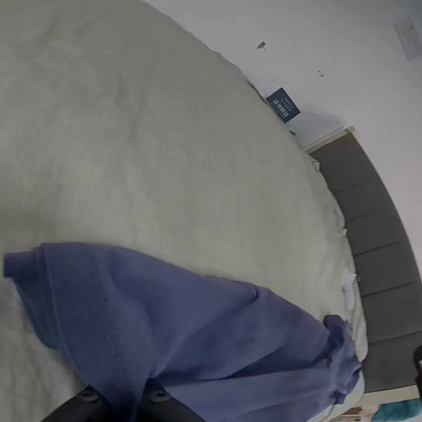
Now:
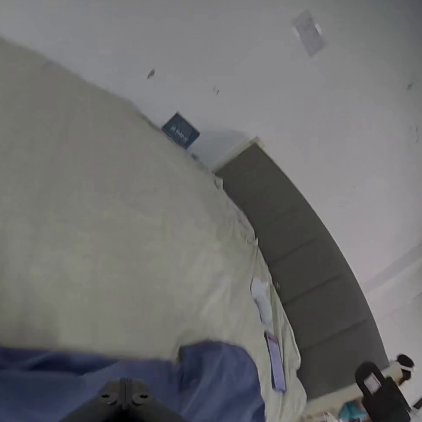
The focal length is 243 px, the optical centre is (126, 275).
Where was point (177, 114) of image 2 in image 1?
[281, 89]
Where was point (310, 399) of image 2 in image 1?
[365, 392]
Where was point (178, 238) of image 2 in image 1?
[302, 218]
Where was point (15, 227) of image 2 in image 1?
[220, 187]
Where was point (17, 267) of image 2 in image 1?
[229, 226]
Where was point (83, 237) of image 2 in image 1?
[257, 206]
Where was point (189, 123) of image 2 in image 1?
[291, 100]
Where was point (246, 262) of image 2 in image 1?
[338, 250]
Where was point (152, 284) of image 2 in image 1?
[294, 258]
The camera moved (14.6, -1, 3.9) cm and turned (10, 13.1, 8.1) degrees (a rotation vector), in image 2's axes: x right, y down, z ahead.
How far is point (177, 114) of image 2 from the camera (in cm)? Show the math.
Match in image 1: (281, 89)
Lens distortion: too large to triangulate
Depth ≈ 96.7 cm
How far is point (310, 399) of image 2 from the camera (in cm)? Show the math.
Match in image 1: (365, 392)
Lens distortion: too large to triangulate
Depth ≈ 51.4 cm
